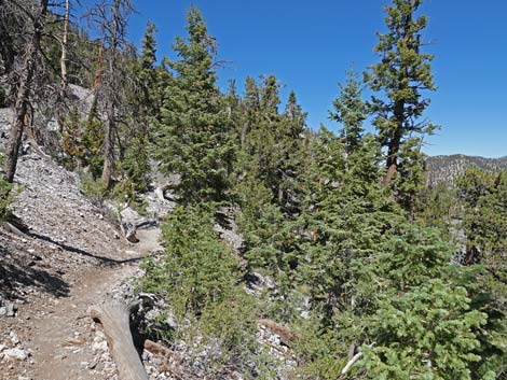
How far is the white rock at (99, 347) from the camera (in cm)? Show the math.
Endpoints: (92, 346), (108, 346)
True span ≈ 25.9 cm
Span in the image = 108 − 92 = 16 px
Focal length ≈ 340 px
Distance = focal length × true span / span in the image = 340 × 25.9 / 16 = 550.4 cm
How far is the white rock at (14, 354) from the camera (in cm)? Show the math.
Endpoints: (2, 352), (28, 355)
True span ≈ 36.8 cm
Span in the image = √((28 − 2)² + (355 − 352)²) = 26 px
Distance = focal length × true span / span in the image = 340 × 36.8 / 26 = 481.2 cm
